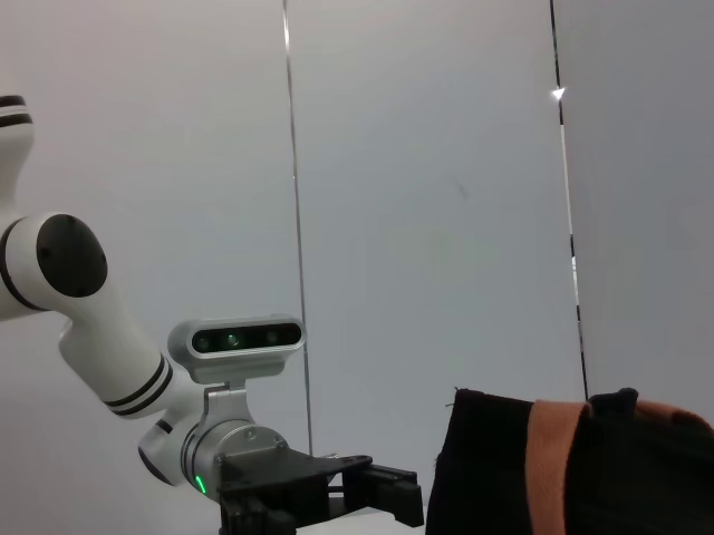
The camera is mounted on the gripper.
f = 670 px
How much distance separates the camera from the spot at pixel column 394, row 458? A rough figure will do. around 87 centimeters
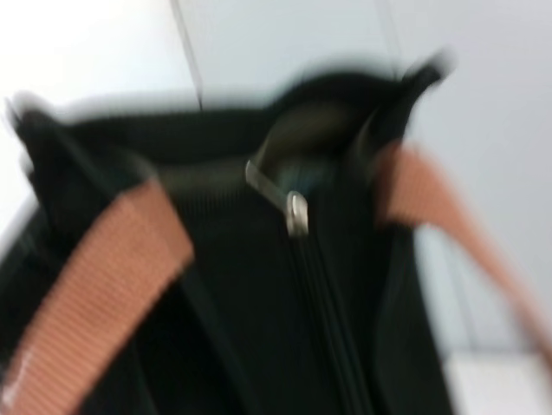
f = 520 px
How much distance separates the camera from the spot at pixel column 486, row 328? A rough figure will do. around 79 centimeters
